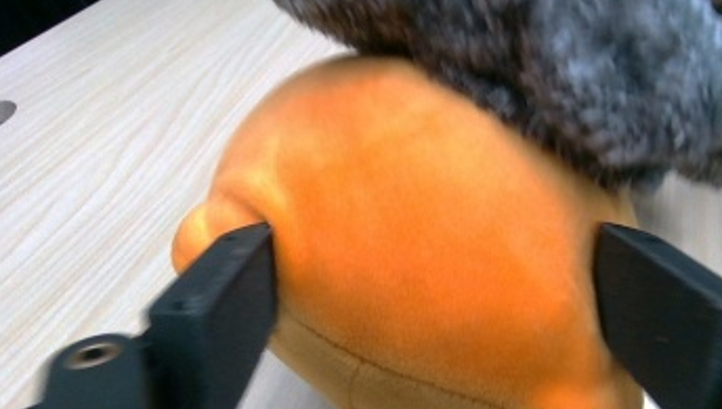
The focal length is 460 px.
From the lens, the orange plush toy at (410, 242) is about 8.5 cm away.
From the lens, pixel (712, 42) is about 8.9 cm away.
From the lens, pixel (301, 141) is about 9.4 cm away.
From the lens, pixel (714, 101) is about 9.1 cm away.
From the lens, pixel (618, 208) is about 9.4 cm away.
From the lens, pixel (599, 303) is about 8.6 cm away.
